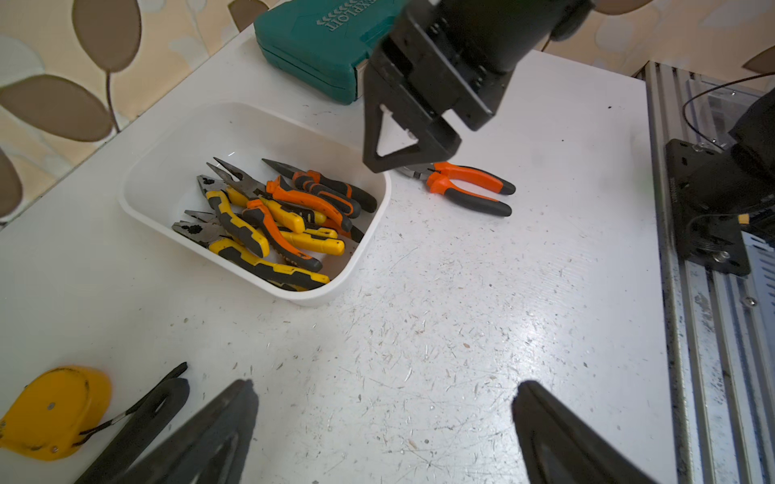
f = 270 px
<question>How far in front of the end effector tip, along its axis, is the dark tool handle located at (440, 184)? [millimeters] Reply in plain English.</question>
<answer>Measured along the approach axis, the fingertips are short of the dark tool handle located at (440, 184) by 264 millimeters.</answer>
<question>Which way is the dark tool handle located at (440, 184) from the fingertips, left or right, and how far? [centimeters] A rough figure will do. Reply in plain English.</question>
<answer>The left/right displacement of the dark tool handle located at (440, 184) relative to the tool tip is 7 centimeters right.</answer>
